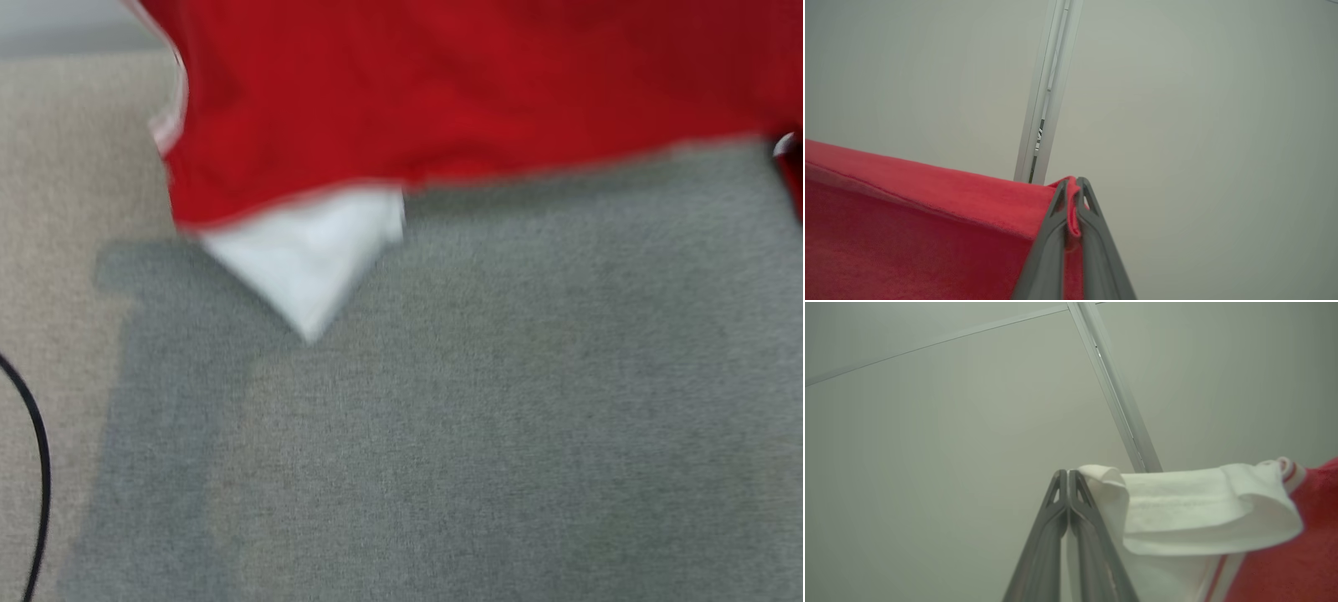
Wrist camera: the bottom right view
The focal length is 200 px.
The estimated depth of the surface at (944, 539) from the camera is 0.437 m.
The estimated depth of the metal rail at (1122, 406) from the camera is 0.554 m.
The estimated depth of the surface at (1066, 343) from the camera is 0.510 m.
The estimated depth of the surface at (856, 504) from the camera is 0.417 m.
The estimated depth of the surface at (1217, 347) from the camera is 0.616 m.
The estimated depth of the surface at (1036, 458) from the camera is 0.496 m.
